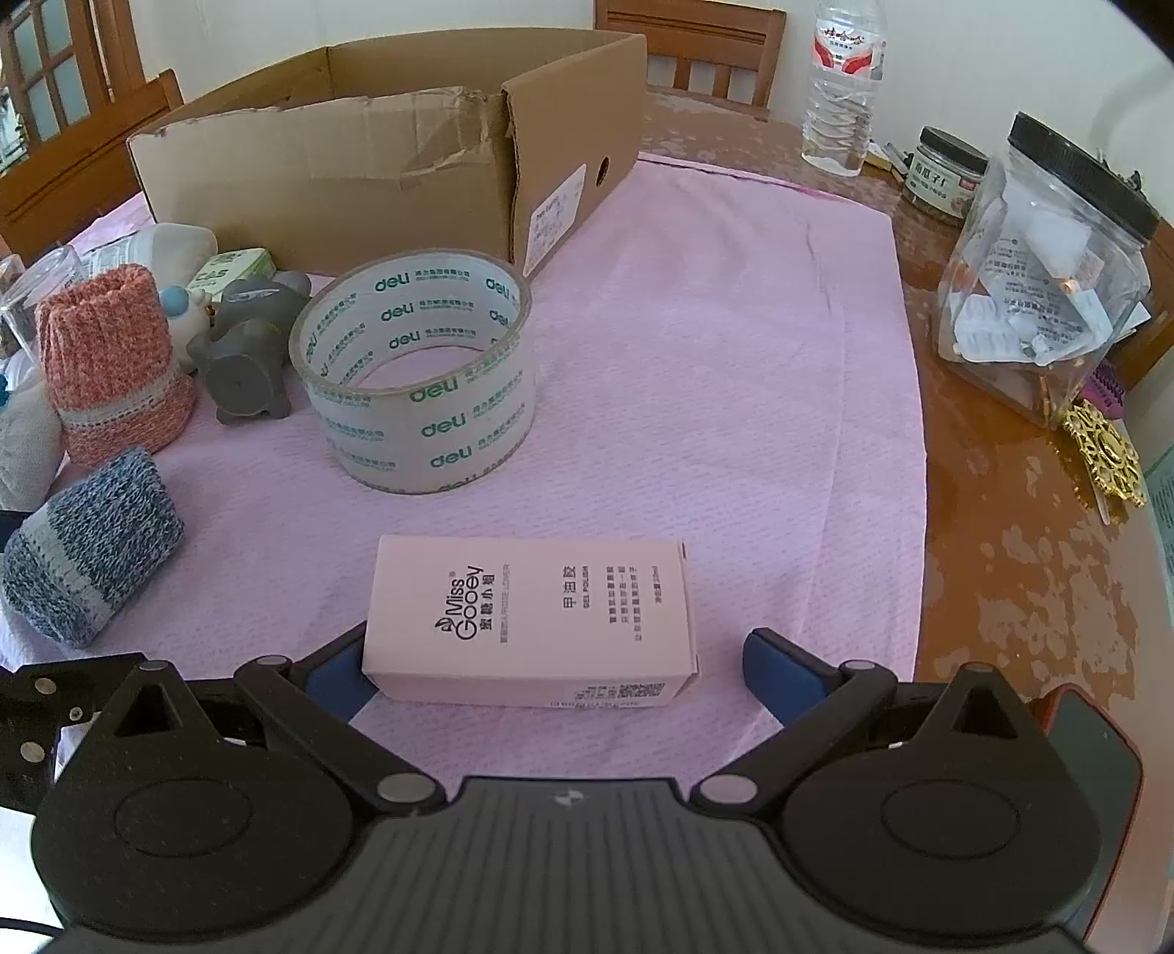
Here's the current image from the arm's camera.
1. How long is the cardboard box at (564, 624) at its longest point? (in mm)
73mm.
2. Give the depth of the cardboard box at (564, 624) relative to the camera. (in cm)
11.8cm.
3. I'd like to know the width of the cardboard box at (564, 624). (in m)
0.040m.
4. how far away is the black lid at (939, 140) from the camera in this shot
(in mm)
299mm.
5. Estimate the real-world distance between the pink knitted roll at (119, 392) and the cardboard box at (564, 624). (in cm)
19.7cm.
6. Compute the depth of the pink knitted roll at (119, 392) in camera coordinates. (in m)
0.161m.
